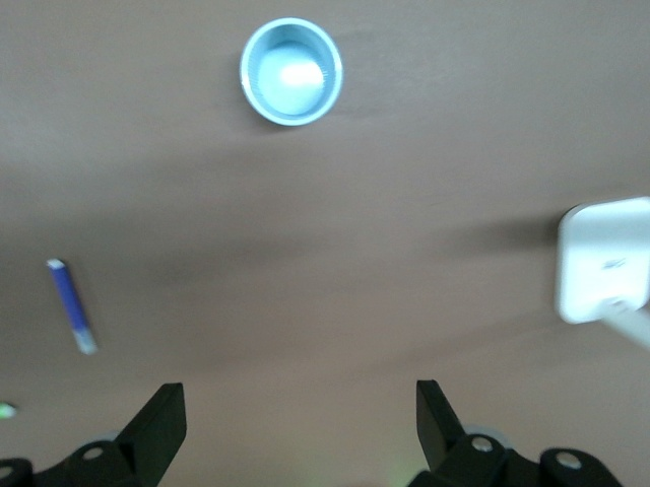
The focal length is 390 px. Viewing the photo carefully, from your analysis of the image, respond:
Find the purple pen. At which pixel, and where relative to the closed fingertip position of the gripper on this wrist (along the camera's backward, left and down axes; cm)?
(69, 302), offset (-33.7, 32.1, 1.5)

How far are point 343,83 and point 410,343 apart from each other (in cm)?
35.9

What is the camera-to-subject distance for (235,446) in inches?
23.88

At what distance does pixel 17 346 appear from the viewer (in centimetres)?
52.8

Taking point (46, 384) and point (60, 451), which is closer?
point (46, 384)

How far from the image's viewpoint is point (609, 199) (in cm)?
50.8

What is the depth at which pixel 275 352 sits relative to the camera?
55.5 cm

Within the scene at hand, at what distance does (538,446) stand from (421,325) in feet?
1.057

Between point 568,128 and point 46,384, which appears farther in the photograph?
point 46,384

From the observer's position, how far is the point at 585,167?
19.37 inches

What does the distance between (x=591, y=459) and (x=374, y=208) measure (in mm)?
412

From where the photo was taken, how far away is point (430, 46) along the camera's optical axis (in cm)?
43.7

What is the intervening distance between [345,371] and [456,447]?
0.484 meters

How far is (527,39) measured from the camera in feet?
1.443

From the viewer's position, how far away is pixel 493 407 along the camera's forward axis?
0.609m

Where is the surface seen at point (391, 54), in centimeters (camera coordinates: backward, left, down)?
(-43.8, -7.2, -21.4)

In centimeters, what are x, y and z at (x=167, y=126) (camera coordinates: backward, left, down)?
(-44.9, 18.4, -13.7)

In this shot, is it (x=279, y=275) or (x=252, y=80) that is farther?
(x=279, y=275)

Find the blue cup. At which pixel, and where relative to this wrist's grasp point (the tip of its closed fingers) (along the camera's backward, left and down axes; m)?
(293, 71), offset (-0.268, 0.027, -0.251)
